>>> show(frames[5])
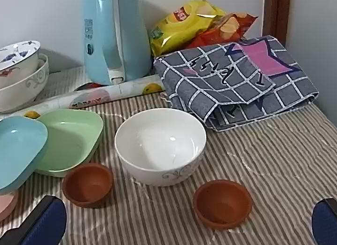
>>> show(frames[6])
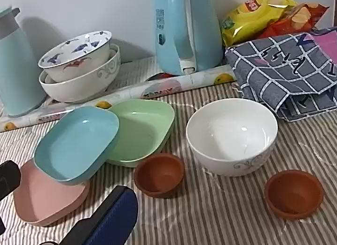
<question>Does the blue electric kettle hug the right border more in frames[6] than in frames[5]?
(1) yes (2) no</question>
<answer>1</answer>
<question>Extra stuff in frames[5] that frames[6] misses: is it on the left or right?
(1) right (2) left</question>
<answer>1</answer>
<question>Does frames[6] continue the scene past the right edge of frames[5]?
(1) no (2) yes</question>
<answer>1</answer>
